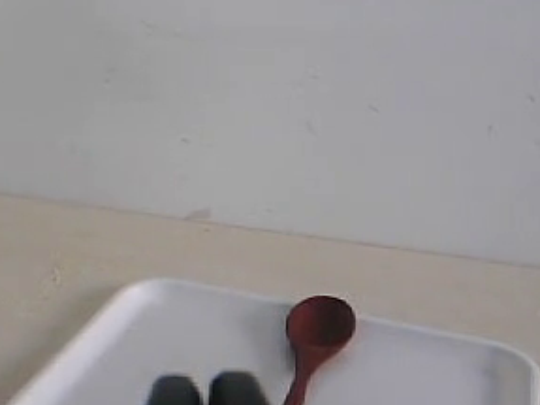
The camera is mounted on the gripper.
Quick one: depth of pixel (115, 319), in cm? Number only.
58.7

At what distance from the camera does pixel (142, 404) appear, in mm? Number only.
513

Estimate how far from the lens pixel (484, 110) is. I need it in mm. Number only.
652

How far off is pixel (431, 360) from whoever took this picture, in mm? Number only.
568

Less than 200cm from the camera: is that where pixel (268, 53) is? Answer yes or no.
Yes.

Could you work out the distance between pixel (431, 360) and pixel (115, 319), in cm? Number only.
19.7

